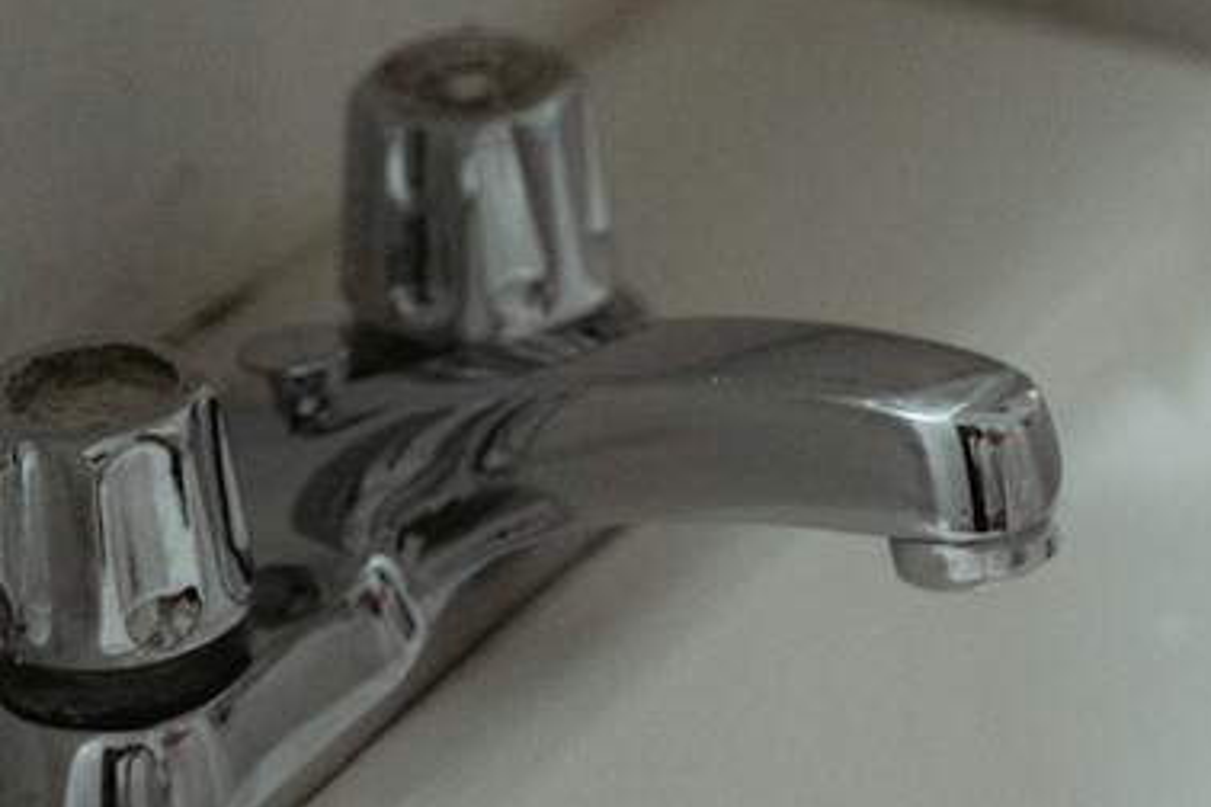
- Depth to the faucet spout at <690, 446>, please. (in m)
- around 1.011 m
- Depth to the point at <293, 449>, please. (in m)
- around 1.041 m
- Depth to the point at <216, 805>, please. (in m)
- around 1.008 m
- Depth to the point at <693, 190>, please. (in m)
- around 1.185 m
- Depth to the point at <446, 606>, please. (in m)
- around 1.043 m
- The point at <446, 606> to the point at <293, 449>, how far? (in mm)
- around 33 mm
